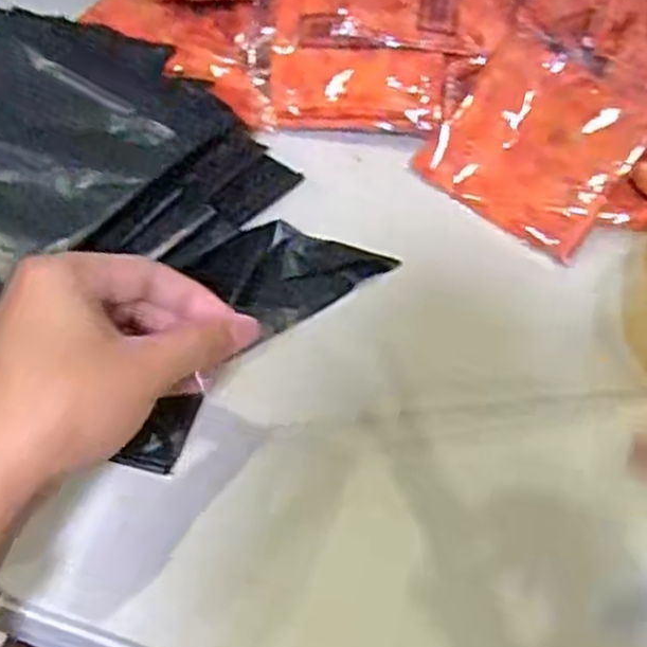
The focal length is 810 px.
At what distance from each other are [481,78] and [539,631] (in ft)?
1.20

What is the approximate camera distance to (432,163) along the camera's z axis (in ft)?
1.81

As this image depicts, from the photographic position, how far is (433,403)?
43.9 cm

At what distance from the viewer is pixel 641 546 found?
382mm

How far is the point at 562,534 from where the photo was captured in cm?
39.1

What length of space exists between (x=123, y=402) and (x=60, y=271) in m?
0.06

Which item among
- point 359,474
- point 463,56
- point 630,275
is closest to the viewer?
point 359,474

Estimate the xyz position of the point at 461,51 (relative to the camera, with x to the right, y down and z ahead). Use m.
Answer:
(0.097, -0.191, 0.564)

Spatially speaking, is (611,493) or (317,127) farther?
(317,127)

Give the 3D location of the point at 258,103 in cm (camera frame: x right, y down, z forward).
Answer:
(-4.5, -15.6, 57.7)

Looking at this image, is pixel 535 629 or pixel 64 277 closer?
pixel 64 277

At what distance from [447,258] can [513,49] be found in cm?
17.1

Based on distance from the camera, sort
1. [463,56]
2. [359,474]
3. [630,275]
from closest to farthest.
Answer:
[359,474] < [630,275] < [463,56]

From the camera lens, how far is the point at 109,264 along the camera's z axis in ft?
1.17

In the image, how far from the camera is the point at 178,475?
412 mm

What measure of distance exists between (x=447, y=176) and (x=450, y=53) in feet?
0.30

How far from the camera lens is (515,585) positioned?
15.01 inches

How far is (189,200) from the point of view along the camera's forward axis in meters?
0.47

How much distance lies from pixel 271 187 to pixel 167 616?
276 mm

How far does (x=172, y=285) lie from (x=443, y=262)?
0.644ft

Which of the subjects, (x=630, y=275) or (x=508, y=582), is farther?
(x=630, y=275)

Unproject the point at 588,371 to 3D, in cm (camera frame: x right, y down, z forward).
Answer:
(14.8, 2.7, 44.3)

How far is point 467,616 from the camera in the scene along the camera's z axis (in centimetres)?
37.4
